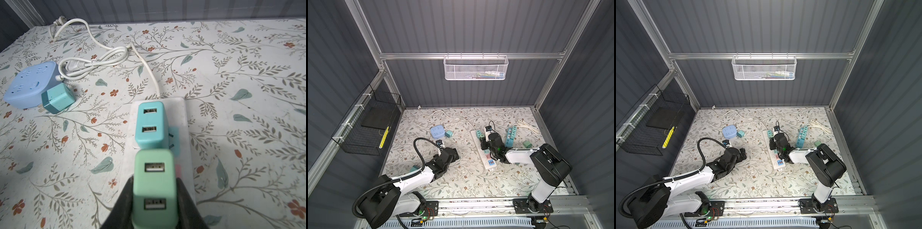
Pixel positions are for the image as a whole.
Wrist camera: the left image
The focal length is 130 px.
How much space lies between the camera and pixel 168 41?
29.7cm

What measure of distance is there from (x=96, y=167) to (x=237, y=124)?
0.203 metres

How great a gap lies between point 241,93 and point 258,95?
2.2cm

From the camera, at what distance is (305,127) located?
0.512 feet

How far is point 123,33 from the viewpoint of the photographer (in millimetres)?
353

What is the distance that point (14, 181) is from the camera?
7.78 inches

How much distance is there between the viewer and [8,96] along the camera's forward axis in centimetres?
25.5

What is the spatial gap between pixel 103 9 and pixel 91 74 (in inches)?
10.75

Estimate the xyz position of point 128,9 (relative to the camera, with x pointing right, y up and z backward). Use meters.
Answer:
(-0.077, 0.305, -0.393)

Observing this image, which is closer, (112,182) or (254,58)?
(112,182)

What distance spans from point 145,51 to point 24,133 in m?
0.280

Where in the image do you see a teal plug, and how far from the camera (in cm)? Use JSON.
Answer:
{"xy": [150, 122], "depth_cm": 11.4}

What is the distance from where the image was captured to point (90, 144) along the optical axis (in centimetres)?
20.4

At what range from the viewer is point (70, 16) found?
18.93 inches

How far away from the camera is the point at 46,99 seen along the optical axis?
0.234 m

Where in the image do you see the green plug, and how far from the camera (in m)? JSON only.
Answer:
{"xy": [154, 188], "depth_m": 0.078}

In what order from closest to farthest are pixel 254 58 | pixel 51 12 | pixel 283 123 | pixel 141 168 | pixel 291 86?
pixel 141 168 < pixel 283 123 < pixel 291 86 < pixel 254 58 < pixel 51 12

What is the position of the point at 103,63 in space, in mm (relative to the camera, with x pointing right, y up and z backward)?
(-108, 104, -280)

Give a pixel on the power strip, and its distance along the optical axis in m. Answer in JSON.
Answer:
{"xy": [183, 111], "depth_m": 0.165}

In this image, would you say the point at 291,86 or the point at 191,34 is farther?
the point at 191,34
